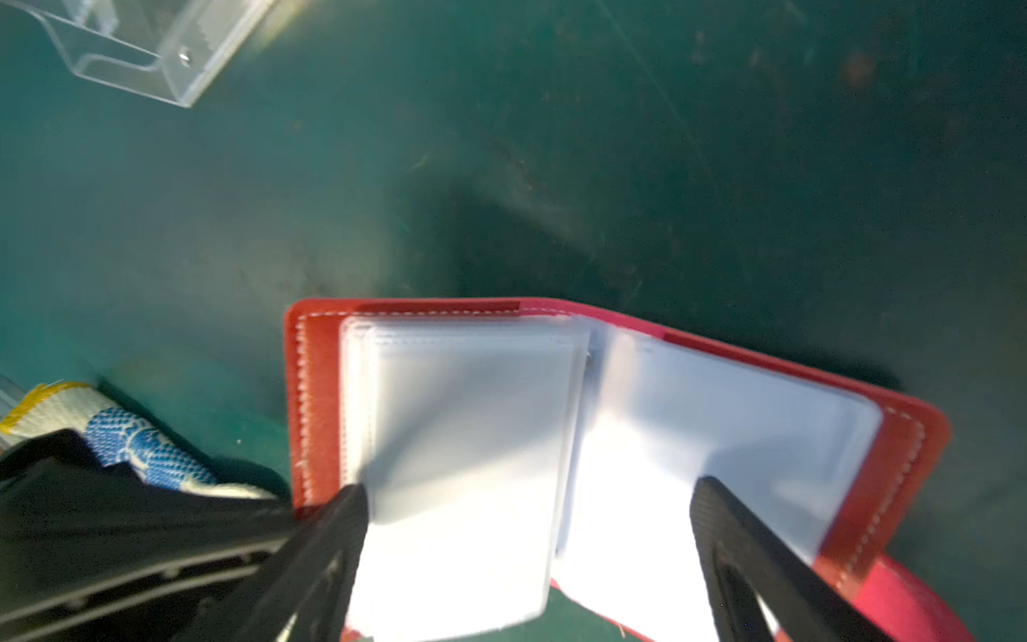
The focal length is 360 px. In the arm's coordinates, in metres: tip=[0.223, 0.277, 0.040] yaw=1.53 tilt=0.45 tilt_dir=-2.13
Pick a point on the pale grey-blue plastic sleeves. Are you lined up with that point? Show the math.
Pale grey-blue plastic sleeves: at (472, 433)
Going straight down, the gripper lands at: (535, 505)
Error right in the picture ~ -0.014 m
Error up in the picture ~ 0.021 m
Picture right, in the arm's axes = (cos(yaw), sin(yaw)) = (cos(1.53), sin(1.53)) = (0.041, 0.999)
Picture up, in the arm's axes = (-sin(yaw), cos(yaw)) = (-0.999, 0.041)
Move = error right * picture right + error up * picture up = -0.014 * (0.041, 0.999) + 0.021 * (-0.999, 0.041) = (-0.022, -0.013) m
New position = tip + move = (0.223, 0.277) + (-0.022, -0.013) = (0.201, 0.264) m
Length of the move = sqrt((-0.022)**2 + (-0.013)**2) = 0.026 m
Lined up (within 0.02 m)? 0.026 >= 0.02, so no
